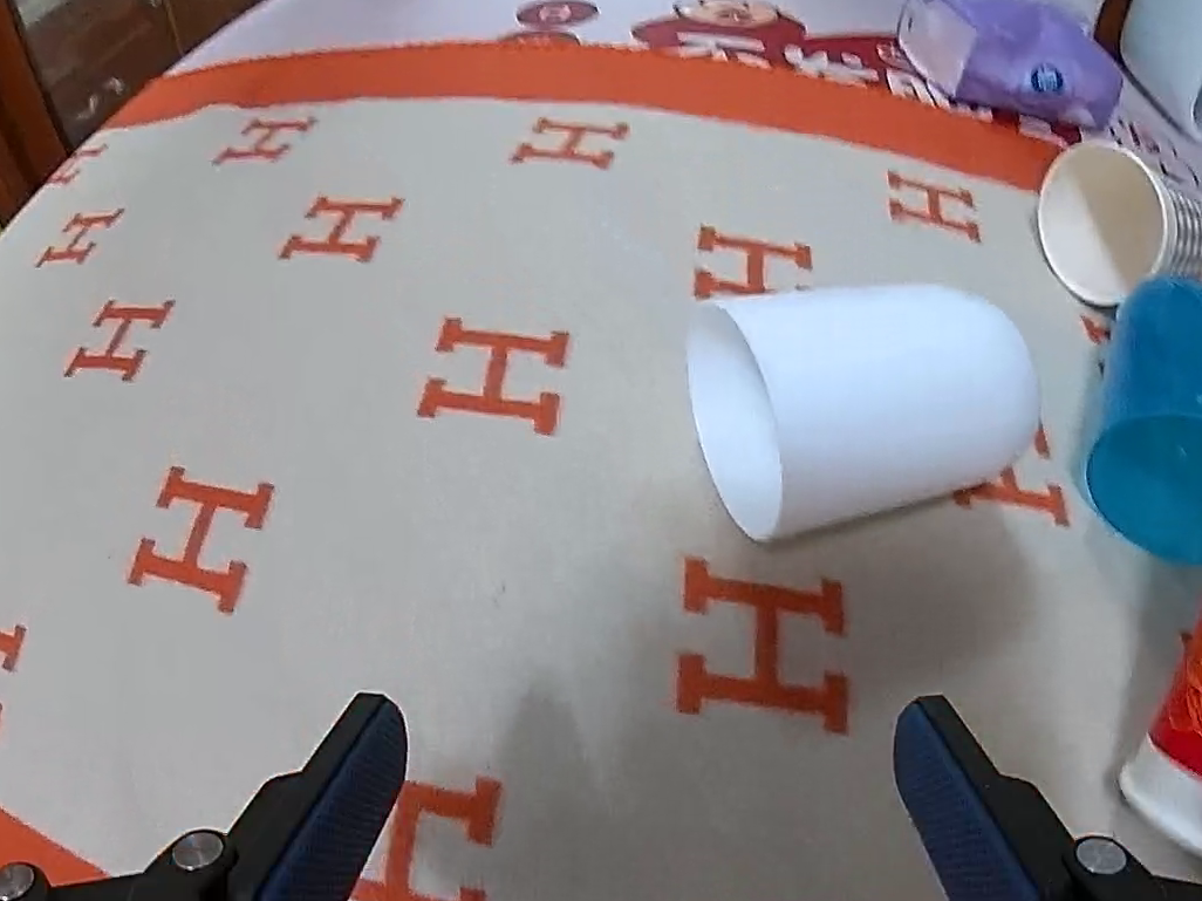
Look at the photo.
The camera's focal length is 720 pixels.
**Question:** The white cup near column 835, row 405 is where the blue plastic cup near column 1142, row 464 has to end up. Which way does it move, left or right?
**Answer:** left

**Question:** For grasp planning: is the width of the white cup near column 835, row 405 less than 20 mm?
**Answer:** No

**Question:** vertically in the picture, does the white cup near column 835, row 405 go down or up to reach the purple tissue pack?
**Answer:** up

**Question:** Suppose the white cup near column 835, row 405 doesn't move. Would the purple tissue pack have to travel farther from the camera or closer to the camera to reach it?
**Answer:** closer

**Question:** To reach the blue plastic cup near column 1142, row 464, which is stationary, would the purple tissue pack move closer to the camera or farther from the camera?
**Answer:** closer

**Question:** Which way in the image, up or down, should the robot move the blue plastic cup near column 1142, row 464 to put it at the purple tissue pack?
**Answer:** up

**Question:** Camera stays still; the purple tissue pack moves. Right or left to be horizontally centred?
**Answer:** left

